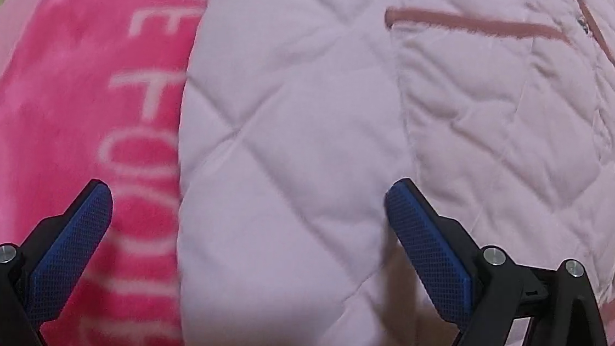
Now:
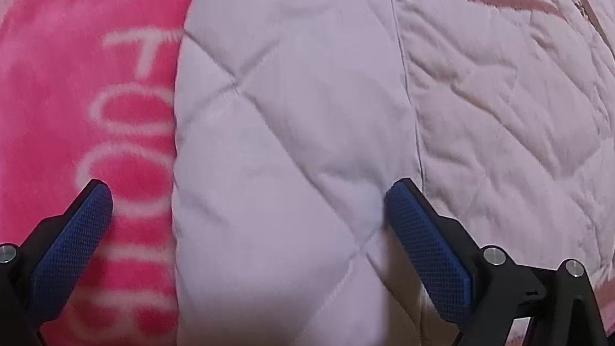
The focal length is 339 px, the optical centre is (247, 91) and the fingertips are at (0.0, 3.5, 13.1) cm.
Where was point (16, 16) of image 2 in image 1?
[24, 53]
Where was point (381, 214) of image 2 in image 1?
[379, 251]
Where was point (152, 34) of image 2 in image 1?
[156, 76]
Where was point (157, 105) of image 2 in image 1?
[162, 149]
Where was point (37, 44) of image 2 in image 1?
[45, 83]
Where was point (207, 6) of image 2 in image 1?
[209, 50]
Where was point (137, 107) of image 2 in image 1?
[143, 151]
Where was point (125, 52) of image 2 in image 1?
[131, 95]
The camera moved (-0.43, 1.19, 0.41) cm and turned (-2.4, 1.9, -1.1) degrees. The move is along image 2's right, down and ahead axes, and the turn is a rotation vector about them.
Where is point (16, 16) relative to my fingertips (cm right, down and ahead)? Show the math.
In image 1: (24, 53)
Lens distortion: too large to triangulate
Depth by eye ≈ 17.2 cm
Right of the camera ≈ -14.4 cm
Down from the camera ≈ -4.7 cm
From the fingertips = (right, down, depth) - fingertips = (-14.4, -4.7, 17.2) - (0.0, 3.5, 13.1) = (-14.4, -8.2, 4.1) cm
Would closing now pinch that exact spot? no
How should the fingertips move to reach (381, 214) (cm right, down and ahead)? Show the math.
In image 1: (379, 251)
Lens distortion: too large to triangulate
Depth by eye ≈ 9.7 cm
Right of the camera ≈ 4.3 cm
Down from the camera ≈ 3.9 cm
From the fingertips = (right, down, depth) - fingertips = (4.3, 3.9, 9.7) - (0.0, 3.5, 13.1) = (4.3, 0.4, -3.4) cm
Would closing now pinch that exact spot? maybe
